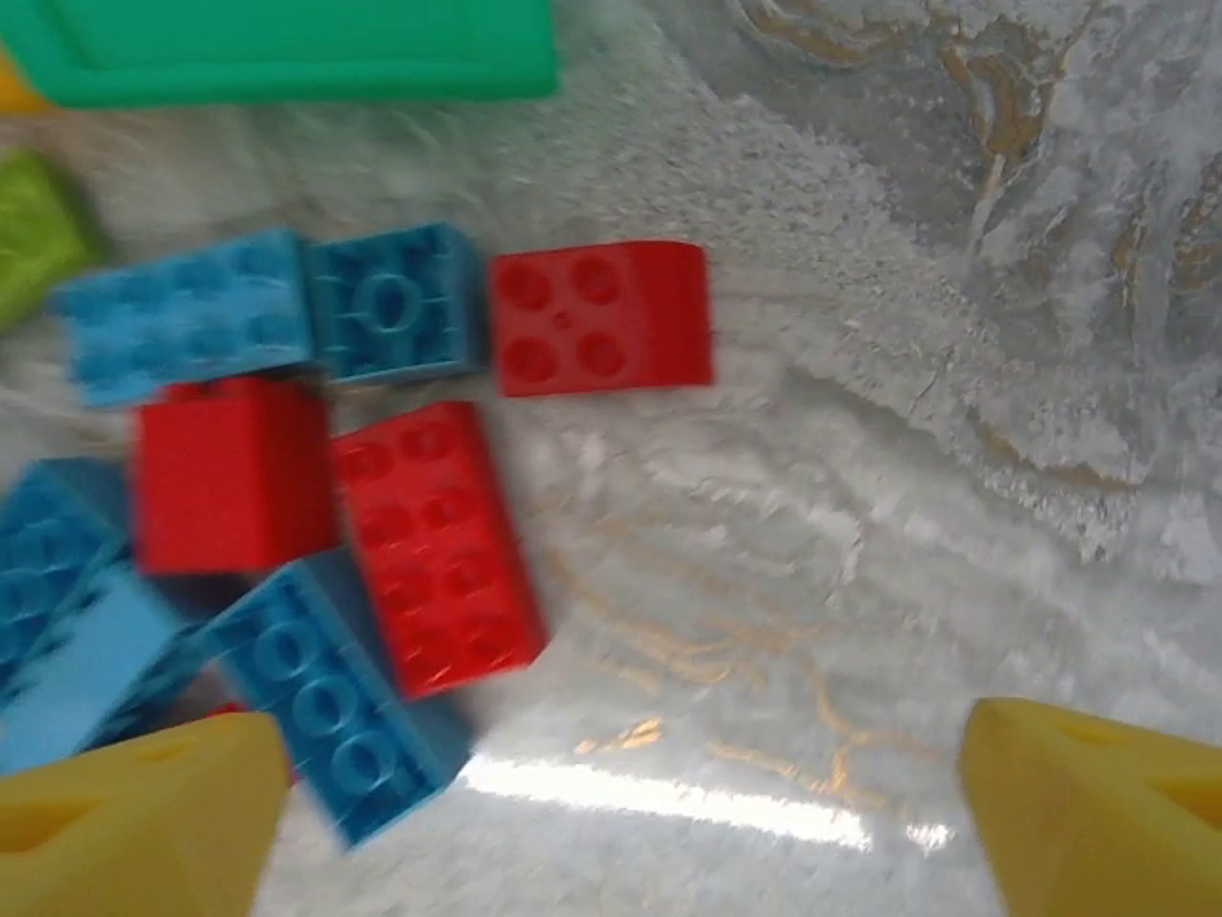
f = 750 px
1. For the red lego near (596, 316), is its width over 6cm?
no
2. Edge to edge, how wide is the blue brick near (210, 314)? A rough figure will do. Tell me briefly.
3cm
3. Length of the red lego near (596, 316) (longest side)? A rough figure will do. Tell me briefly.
It's about 5cm long.
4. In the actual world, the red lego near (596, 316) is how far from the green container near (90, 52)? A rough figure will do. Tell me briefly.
I get 12cm.
